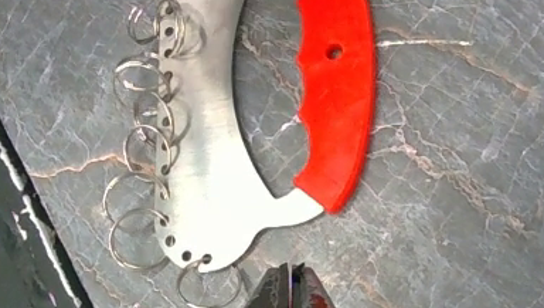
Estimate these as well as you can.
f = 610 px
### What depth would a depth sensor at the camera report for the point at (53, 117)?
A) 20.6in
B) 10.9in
B

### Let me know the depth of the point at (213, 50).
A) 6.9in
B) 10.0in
B

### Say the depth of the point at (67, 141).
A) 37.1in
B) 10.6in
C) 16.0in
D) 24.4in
B

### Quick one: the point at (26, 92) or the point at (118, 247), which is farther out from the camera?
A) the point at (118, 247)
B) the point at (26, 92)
B

